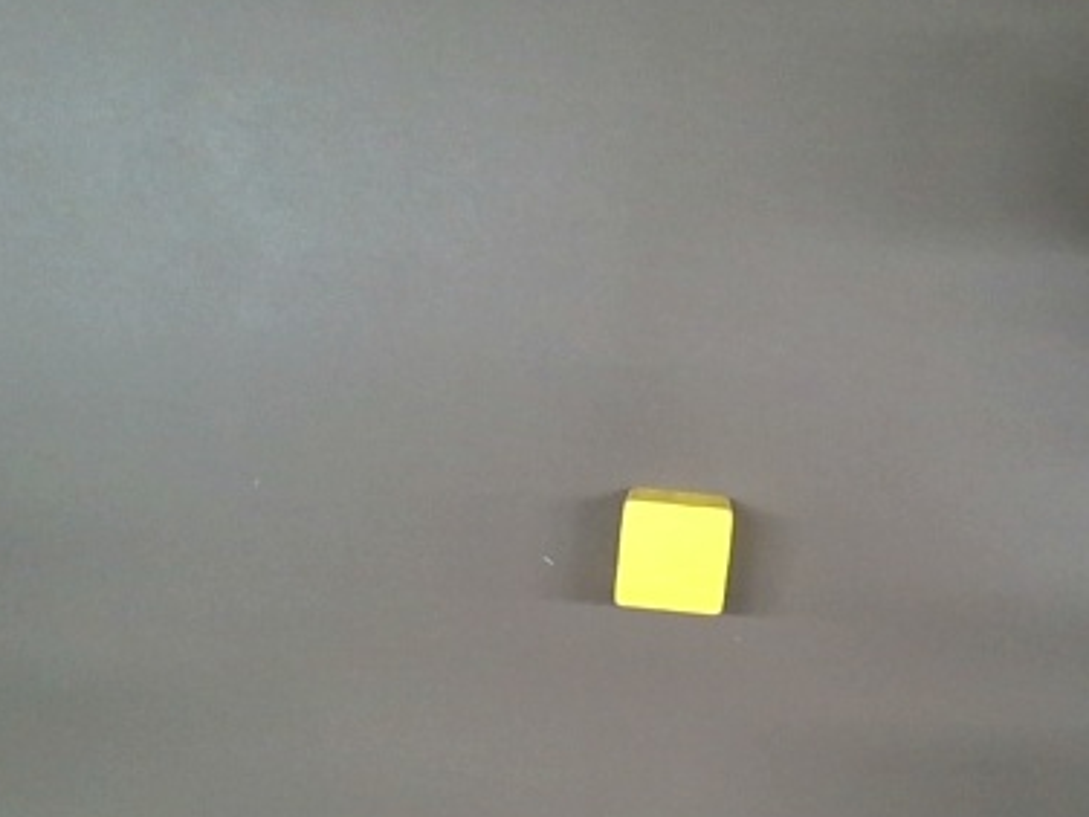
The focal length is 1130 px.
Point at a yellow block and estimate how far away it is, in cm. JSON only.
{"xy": [673, 554], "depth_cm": 50.4}
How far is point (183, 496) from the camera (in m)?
0.558
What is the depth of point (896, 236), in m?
0.532
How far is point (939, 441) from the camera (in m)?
0.547
